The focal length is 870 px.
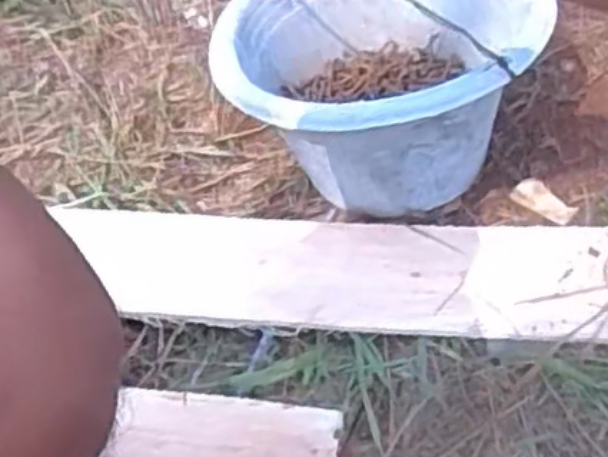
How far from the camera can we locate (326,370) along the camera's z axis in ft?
2.158

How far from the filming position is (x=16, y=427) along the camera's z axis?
0.750 feet

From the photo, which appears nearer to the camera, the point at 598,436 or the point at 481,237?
the point at 598,436

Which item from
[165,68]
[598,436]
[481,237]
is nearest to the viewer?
[598,436]

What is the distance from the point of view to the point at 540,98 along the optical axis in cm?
78.6

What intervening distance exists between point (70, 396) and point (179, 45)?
2.402 ft

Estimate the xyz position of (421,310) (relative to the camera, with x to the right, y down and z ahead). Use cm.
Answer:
(8.9, 6.2, 66.2)

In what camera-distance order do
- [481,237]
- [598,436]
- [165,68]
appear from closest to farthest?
[598,436] → [481,237] → [165,68]

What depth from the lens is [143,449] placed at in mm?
637

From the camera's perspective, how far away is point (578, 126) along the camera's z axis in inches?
29.78

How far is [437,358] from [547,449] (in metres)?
0.101

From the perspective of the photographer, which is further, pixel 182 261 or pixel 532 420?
pixel 182 261

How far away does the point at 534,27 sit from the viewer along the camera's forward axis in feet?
2.077

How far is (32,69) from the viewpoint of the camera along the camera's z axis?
0.915 m

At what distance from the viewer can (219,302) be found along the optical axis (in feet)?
2.249

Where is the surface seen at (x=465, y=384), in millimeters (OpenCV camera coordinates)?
(119, 115, 635)

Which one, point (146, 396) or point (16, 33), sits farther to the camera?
point (16, 33)

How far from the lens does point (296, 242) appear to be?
0.715 m

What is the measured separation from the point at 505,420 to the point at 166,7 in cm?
60.1

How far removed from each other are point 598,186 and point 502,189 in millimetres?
79

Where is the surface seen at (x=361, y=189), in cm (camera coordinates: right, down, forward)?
(4.6, -3.1, 69.8)

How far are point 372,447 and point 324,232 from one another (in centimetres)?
18.2

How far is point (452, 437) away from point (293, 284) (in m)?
0.171
